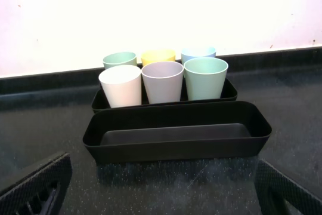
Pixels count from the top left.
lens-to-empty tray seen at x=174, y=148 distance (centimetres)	26.8
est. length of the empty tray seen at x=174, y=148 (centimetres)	26.7
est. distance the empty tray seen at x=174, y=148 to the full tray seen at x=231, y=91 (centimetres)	16.8
